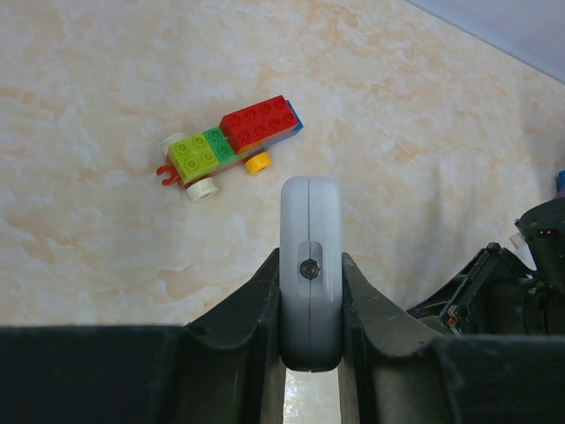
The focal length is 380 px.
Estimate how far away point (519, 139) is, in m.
0.60
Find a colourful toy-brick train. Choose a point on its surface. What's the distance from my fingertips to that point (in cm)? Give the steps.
Where the fingertips would meet: at (310, 261), depth ≈ 14.9 cm
Colourful toy-brick train: at (256, 127), depth ≈ 33.3 cm
Ahead = object depth − fingertip depth = 33.3 − 14.9 = 18.4 cm
Right of the fingertips ≈ -4.7 cm
Down from the fingertips ≈ -9.3 cm
Total distance = √(ahead² + right² + down²) = √(18.4² + (-4.7)² + (-9.3)²) = 21.1 cm
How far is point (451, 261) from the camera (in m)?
0.48
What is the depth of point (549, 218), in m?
0.26
